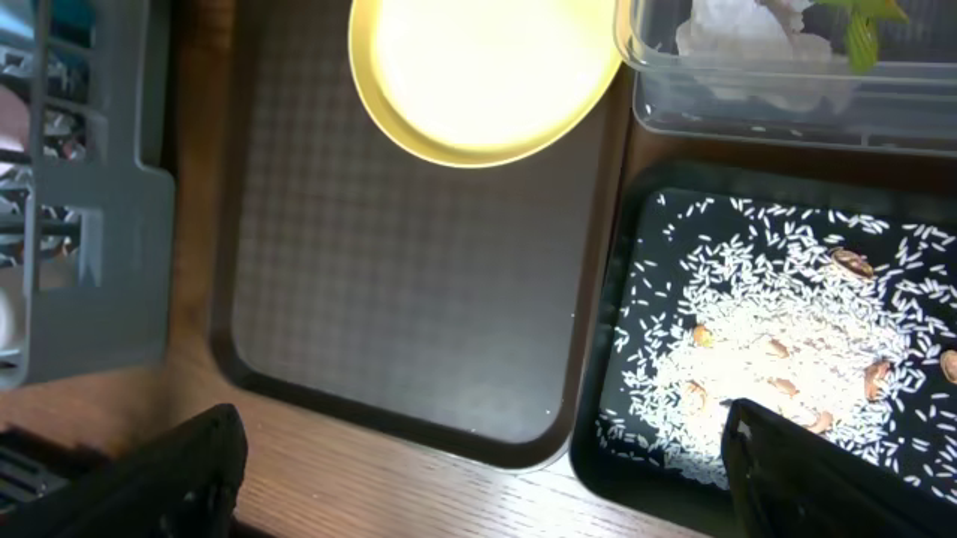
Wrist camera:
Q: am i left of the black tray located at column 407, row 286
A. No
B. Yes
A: A. No
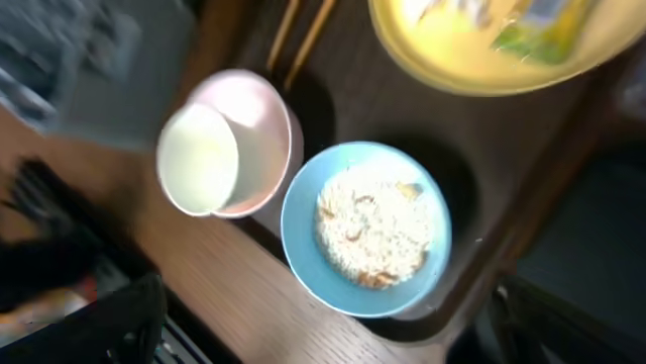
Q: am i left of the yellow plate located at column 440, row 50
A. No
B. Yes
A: B. Yes
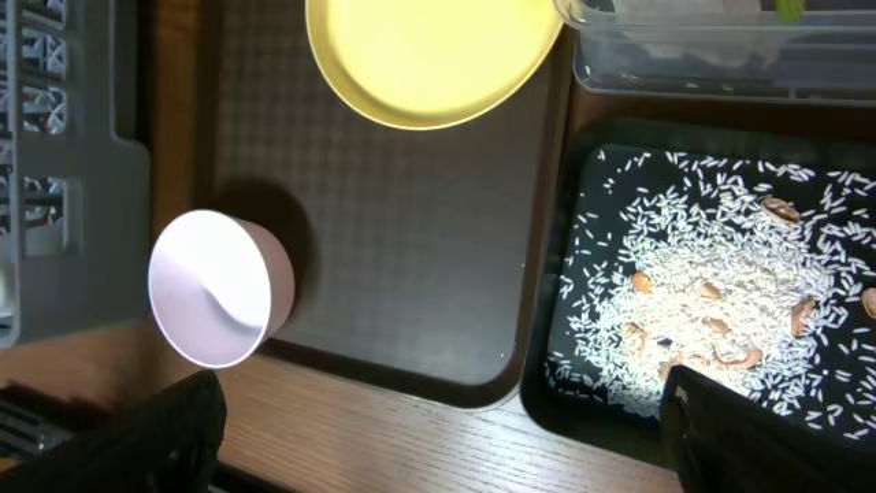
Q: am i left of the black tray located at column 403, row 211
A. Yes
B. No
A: B. No
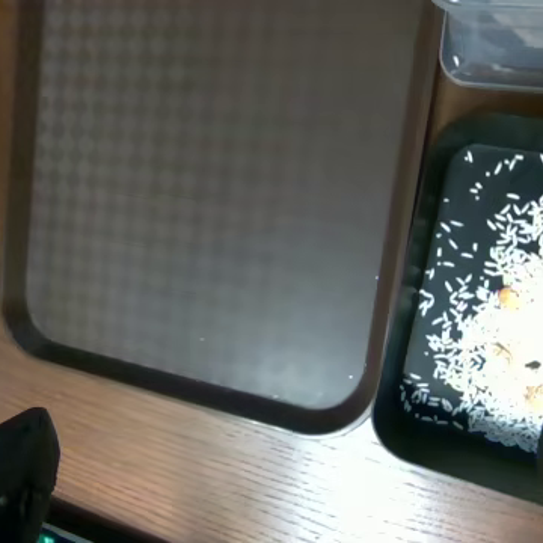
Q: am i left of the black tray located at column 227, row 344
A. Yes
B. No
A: B. No
